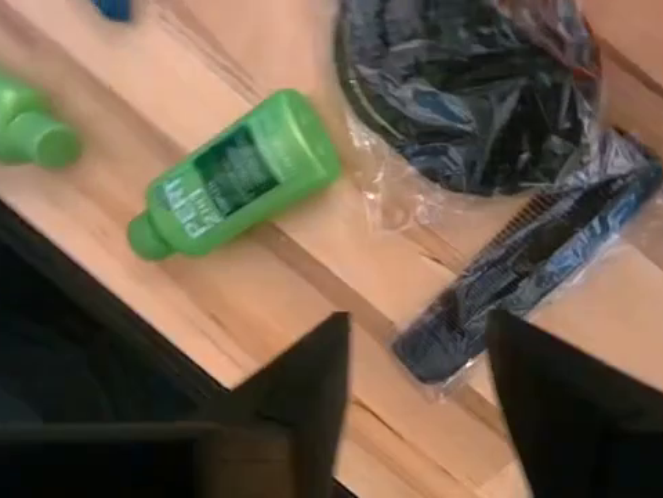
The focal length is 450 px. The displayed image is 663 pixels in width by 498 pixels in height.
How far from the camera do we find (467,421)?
19.6 centimetres

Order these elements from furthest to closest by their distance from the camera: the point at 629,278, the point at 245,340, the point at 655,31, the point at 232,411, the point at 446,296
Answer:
the point at 245,340, the point at 446,296, the point at 629,278, the point at 655,31, the point at 232,411

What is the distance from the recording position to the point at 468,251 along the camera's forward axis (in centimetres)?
17.3

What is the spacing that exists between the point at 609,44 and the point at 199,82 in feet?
0.525

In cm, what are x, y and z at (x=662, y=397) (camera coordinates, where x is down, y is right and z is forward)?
(2.2, 4.8, 5.9)

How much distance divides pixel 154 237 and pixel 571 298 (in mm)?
169

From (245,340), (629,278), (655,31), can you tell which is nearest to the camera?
(655,31)

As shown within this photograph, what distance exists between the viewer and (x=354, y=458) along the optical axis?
0.230 metres

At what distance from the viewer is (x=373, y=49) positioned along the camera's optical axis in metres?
0.162

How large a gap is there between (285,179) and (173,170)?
0.047 meters

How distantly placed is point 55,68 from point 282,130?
0.141m

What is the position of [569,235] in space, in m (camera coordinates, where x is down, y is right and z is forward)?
(-0.005, 0.083, 0.148)

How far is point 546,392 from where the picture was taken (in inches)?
2.91

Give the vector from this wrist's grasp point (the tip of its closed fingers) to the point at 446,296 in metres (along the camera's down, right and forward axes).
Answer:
(0.000, 0.024, 0.072)

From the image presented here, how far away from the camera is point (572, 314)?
0.163 meters

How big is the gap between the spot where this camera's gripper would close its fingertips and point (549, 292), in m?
0.081

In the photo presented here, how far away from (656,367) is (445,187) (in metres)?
0.106

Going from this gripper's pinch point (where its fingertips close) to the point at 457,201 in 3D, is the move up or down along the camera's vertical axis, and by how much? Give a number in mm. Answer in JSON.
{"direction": "up", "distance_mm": 37}

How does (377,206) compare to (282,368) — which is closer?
(282,368)

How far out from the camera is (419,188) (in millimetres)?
175

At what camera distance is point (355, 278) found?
19.7 centimetres

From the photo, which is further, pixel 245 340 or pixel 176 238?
pixel 245 340

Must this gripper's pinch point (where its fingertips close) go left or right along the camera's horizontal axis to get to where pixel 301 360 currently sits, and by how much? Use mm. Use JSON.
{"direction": "left", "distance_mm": 28}

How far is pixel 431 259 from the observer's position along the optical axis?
18.1 cm

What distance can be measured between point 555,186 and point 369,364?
11.5 centimetres

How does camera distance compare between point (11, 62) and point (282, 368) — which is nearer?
point (282, 368)

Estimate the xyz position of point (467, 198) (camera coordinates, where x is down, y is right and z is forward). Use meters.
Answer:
(-0.019, 0.052, 0.167)
